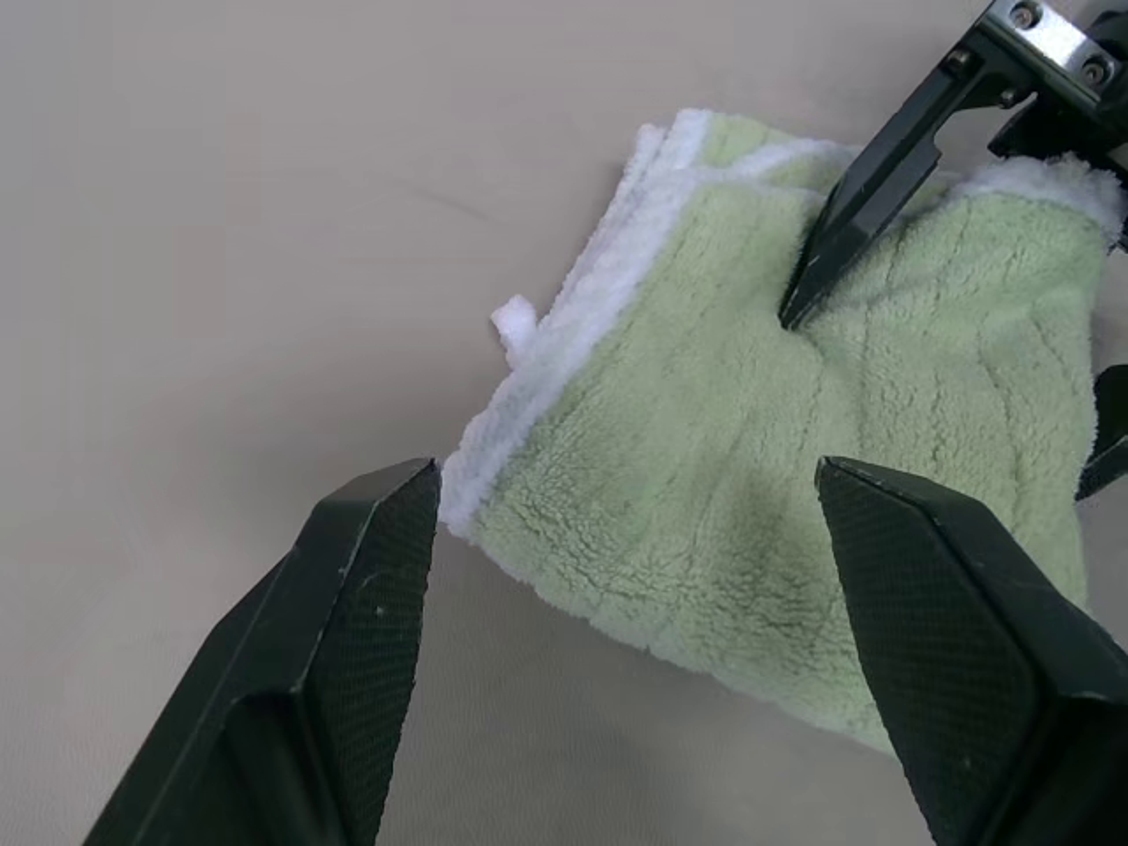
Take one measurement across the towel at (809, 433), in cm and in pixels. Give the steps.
Physical size ≈ 11.7 cm
Edges: (494, 393), (1081, 468)
Apparent size = √((1081 − 494)² + (468 − 393)²) = 592 px
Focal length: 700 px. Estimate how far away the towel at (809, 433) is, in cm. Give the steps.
Distance = focal length × physical size ÷ apparent size = 700 × 11.7 ÷ 592 = 13.8 cm
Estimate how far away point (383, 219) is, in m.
0.194
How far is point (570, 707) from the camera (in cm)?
12.0
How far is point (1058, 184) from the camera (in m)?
0.163
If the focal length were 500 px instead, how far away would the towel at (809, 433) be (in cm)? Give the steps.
Distance = focal length × physical size ÷ apparent size = 500 × 11.7 ÷ 592 = 9.9 cm
